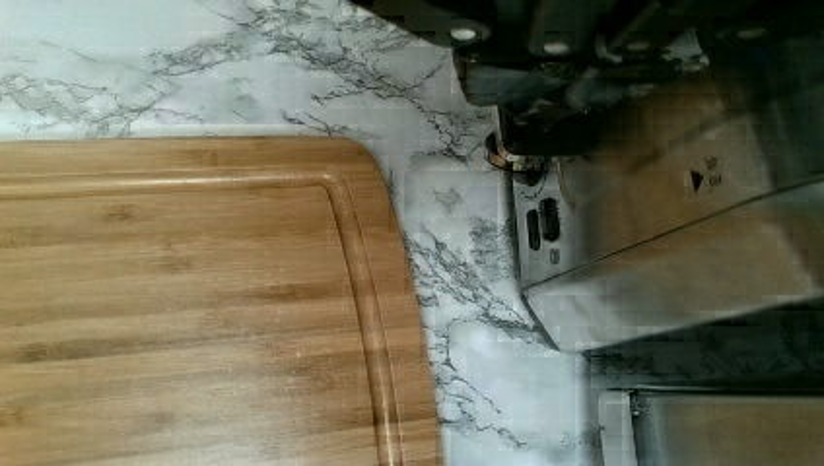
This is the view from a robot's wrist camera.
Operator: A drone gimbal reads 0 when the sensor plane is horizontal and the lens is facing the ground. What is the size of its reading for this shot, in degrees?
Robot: 17
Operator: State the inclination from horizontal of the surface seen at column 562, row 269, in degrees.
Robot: 87
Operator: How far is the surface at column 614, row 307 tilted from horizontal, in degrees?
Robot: 87
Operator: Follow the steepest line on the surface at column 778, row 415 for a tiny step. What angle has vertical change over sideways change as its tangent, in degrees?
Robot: 80
